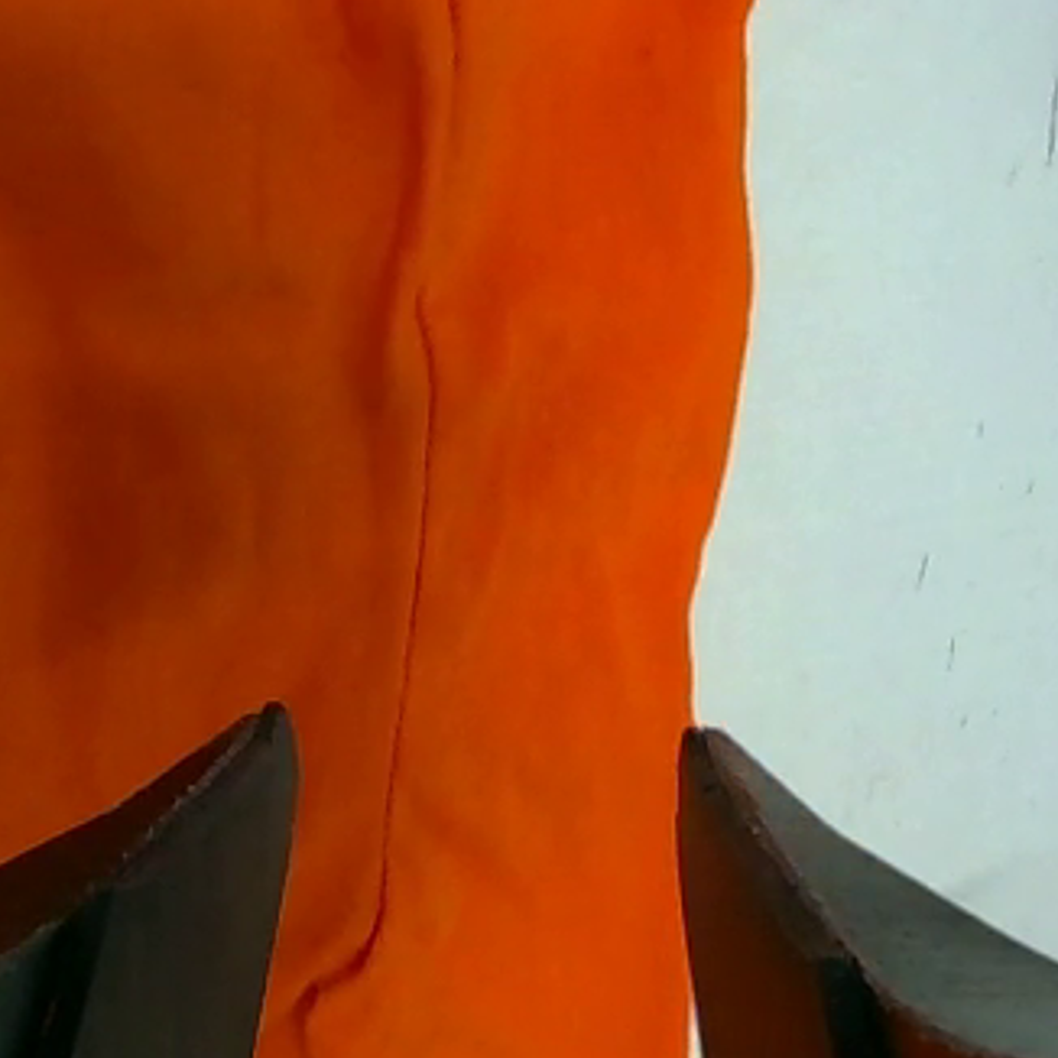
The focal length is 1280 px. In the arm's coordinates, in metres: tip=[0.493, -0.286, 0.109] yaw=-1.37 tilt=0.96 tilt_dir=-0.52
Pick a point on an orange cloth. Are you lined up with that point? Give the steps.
Orange cloth: pixel (160, 283)
Spot straight below the gripper: (176, 632)
Offset right in the picture ≈ 0.000 m
Offset up in the picture ≈ 0.054 m
Picture right, in the arm's axes = (cos(yaw), sin(yaw)) = (cos(-1.37), sin(-1.37)) = (0.199, -0.980)
Picture up, in the arm's axes = (-sin(yaw), cos(yaw)) = (0.980, 0.199)
Move = offset right × picture right + offset up × picture up = 0.000 × (0.199, -0.980) + 0.054 × (0.980, 0.199) = (0.053, 0.011) m
New position = tip + move = (0.493, -0.286) + (0.053, 0.011) = (0.546, -0.275) m
Distance to move = √(0.053² + 0.011²) = 0.054 m
Lined up (within 0.02 m)? 0.054 ≥ 0.02, so no
